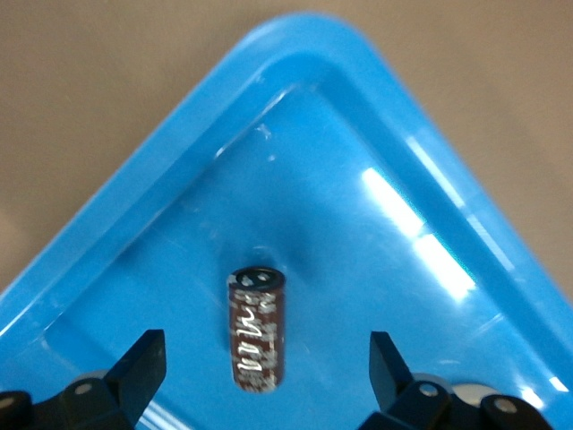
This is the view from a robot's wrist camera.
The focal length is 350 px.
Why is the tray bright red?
The tray isn't red; it is blue.
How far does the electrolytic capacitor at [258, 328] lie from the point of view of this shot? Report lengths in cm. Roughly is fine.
Roughly 18cm.
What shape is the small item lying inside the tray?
a cylinder
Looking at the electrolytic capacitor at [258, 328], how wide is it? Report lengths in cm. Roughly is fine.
About 3cm, judging by the image.
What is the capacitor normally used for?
storing electrical charge in circuits
